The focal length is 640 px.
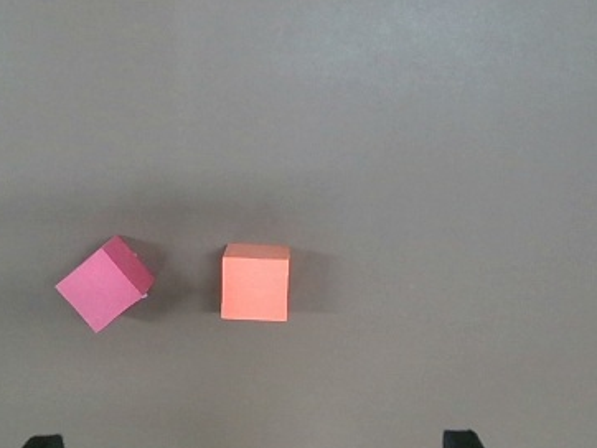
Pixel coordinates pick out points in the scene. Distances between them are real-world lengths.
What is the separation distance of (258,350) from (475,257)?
0.797 ft

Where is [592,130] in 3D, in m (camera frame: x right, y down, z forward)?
(0.290, -0.092, 0.625)

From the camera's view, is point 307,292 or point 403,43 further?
point 307,292

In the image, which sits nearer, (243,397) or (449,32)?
(449,32)

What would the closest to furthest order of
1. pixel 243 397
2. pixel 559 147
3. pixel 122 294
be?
pixel 122 294
pixel 559 147
pixel 243 397

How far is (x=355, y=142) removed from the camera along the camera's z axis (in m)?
0.625

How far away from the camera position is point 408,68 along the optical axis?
61.2 centimetres

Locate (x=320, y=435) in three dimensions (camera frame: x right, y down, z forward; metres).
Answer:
(0.024, 0.227, 0.686)

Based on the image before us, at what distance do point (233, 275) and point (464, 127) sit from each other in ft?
0.873

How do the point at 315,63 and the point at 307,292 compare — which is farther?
the point at 307,292

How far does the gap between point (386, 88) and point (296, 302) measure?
233mm

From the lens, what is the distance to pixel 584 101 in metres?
0.619

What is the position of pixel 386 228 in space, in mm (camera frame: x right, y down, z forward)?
(89, 4, 643)

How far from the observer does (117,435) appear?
2.244 feet

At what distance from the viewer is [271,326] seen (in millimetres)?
662

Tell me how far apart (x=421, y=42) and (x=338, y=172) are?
148 millimetres

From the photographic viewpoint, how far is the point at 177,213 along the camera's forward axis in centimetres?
63.7

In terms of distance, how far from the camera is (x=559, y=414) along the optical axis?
68.4 centimetres

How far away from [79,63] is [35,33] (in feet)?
0.163

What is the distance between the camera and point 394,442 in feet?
2.259

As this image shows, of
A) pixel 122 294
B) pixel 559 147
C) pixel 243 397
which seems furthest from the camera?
pixel 243 397

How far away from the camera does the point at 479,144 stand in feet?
2.056

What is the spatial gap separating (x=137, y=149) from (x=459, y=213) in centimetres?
32.5
